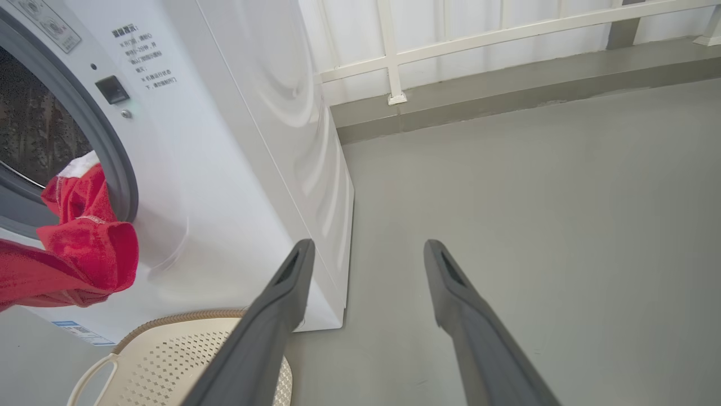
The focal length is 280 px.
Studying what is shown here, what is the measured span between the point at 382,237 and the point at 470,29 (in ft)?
2.58

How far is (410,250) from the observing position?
23.36 inches

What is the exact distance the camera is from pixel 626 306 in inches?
16.07

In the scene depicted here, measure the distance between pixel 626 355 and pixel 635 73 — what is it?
88.8cm

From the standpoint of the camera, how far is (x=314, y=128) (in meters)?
0.48

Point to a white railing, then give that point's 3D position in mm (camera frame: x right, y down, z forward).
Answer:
(394, 56), at (118, -487, 914)

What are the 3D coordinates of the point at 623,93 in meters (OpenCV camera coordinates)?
(0.820, -0.339, 0.820)

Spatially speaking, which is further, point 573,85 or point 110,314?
point 573,85

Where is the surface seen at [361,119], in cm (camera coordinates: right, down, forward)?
(1.0, -28.9, 96.9)

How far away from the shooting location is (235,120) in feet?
0.83

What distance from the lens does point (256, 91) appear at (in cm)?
29.6

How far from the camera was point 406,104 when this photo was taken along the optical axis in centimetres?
99.6

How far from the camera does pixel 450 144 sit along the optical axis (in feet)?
2.78

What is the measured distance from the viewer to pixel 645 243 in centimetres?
46.9

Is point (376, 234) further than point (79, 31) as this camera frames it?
Yes

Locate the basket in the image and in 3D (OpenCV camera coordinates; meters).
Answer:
(169, 360), at (-0.336, 0.281, 0.480)

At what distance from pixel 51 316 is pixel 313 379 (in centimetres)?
53.5

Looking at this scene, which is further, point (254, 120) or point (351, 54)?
point (351, 54)

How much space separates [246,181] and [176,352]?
1.345 feet
